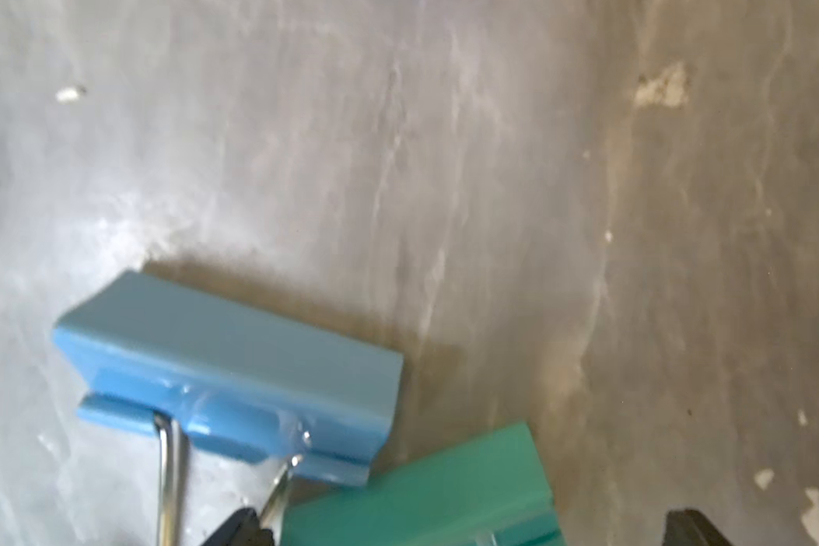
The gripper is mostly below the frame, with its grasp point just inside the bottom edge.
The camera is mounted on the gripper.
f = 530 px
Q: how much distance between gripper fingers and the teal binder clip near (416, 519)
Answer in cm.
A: 0.9 centimeters
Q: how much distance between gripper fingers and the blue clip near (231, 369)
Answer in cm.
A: 5.0 centimeters
